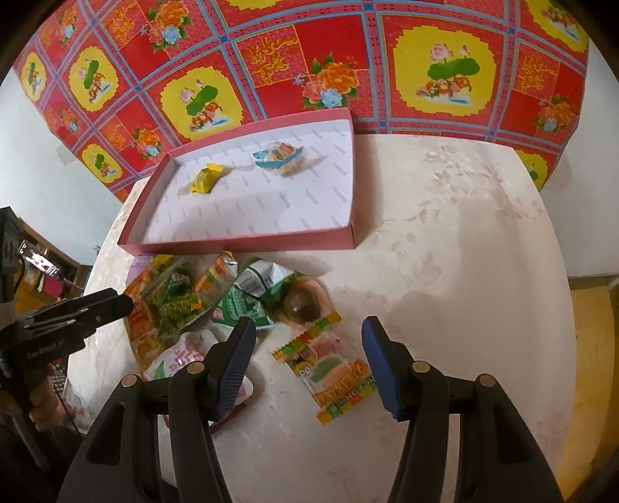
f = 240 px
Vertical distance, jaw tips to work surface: 34 millimetres
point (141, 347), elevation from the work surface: 28 millimetres
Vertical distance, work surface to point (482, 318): 0 millimetres
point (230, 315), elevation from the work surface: 28 millimetres
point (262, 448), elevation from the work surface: 0 millimetres
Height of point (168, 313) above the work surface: 33 millimetres
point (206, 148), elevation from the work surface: 21 millimetres
